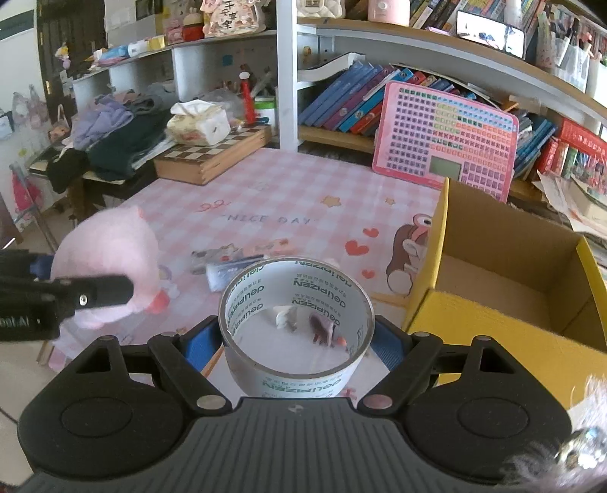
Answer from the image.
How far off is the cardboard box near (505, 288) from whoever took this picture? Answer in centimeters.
31.9

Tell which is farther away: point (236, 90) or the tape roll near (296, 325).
point (236, 90)

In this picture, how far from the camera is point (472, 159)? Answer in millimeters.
486

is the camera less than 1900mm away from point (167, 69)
Yes

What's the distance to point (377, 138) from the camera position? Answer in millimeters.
553

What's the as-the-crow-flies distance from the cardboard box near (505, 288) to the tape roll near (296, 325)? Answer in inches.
11.8

